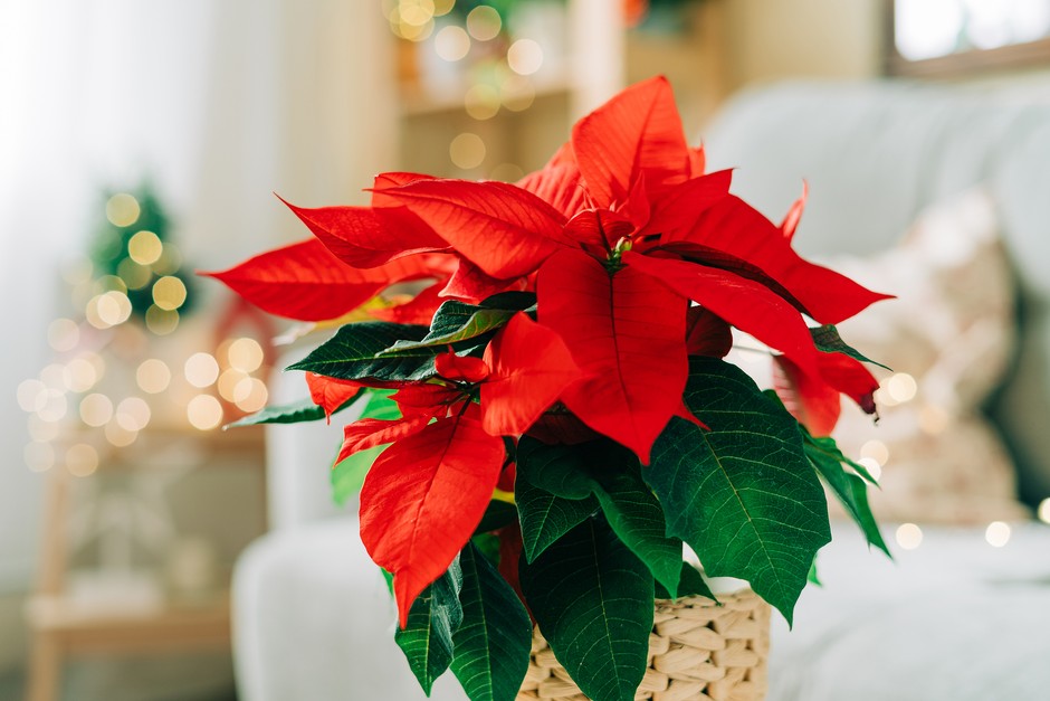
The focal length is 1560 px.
Q1. How wide is the green leaf at (740, 485) from the gripper's point of view? [meters]
A1. Roughly 0.08 m.

Q2. Which one's nearer, the green leaf at (740, 485) or the blurred christmas tree?
A2. The green leaf.

